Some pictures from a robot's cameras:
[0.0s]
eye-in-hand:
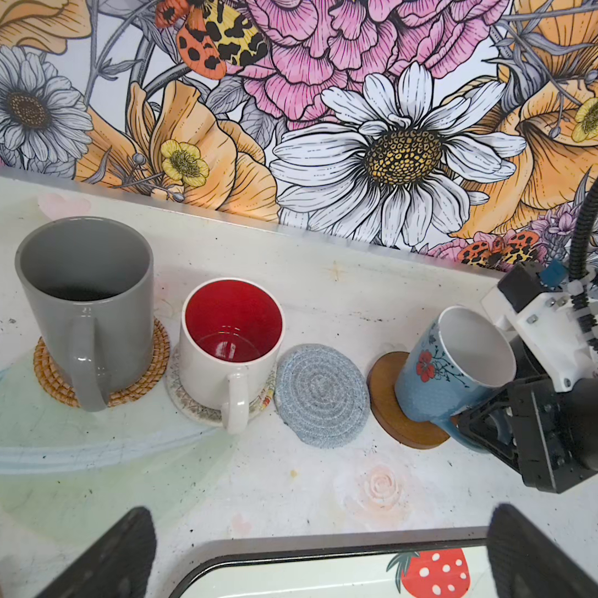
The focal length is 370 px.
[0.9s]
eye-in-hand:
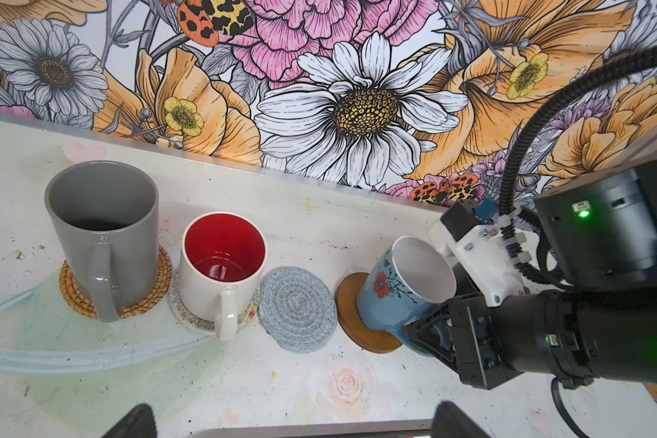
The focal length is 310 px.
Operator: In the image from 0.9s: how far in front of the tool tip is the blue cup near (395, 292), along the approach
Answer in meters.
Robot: 0.206 m along the approach axis.
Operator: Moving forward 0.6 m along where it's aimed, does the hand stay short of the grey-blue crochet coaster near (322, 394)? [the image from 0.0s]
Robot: No.
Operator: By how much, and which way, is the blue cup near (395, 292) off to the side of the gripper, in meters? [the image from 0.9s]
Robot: Close to 0.107 m right.
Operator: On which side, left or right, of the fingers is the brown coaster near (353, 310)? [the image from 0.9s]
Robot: Right, as far as I can tell.
